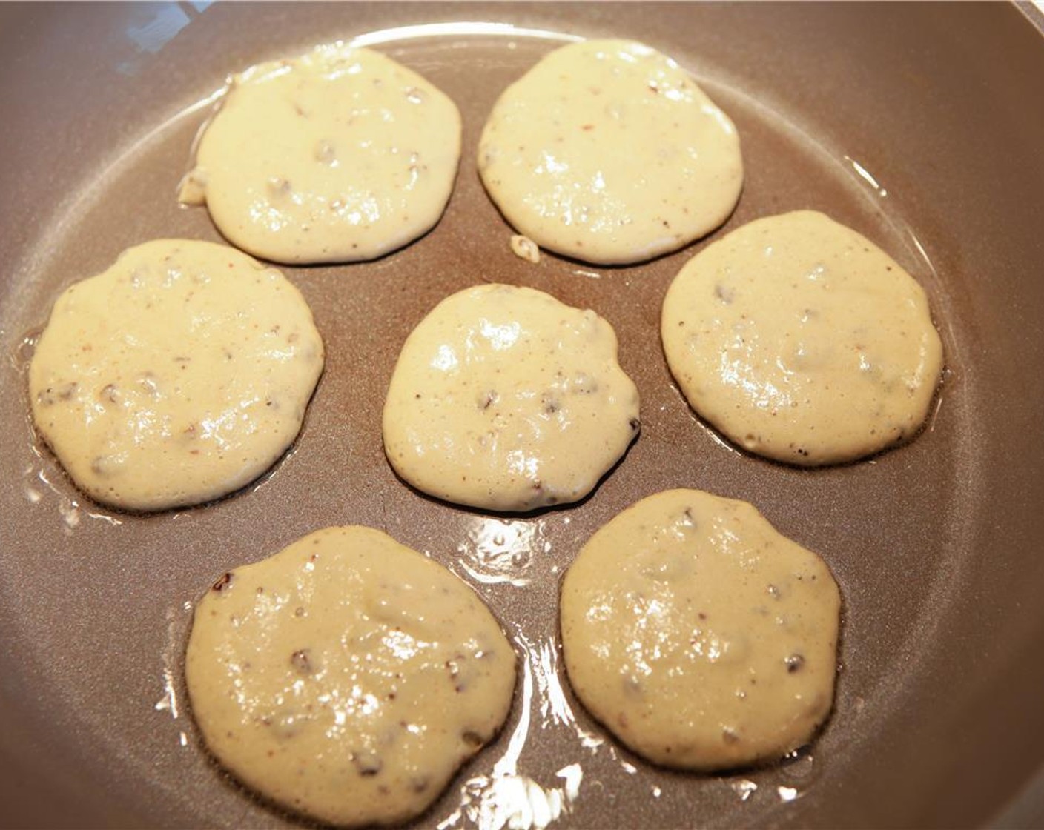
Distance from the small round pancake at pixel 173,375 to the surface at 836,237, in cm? ~17.3 cm
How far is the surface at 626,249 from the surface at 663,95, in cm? ~5.2 cm
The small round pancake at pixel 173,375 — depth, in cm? ~34.1 cm
